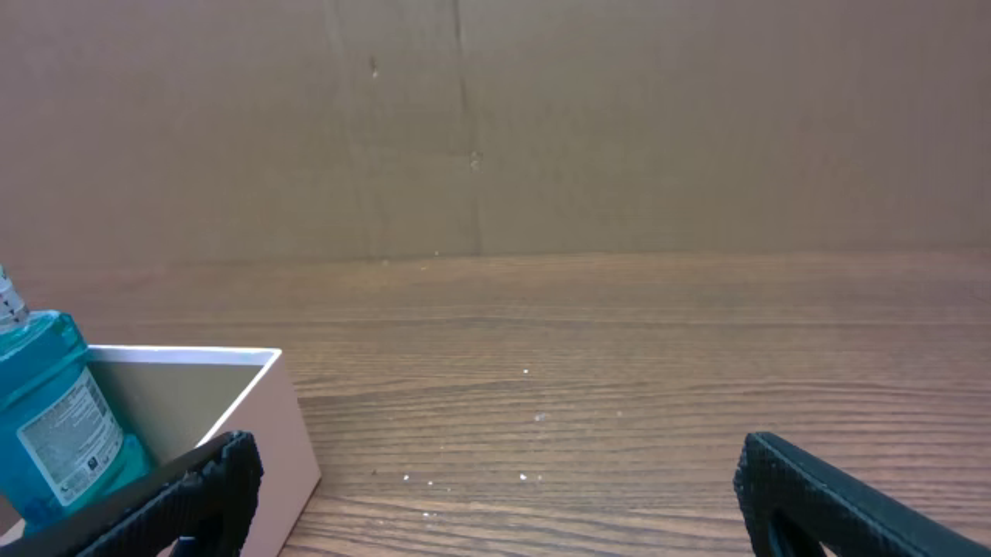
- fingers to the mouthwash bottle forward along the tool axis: 13.8 centimeters
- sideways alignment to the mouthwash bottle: 23.5 centimeters left
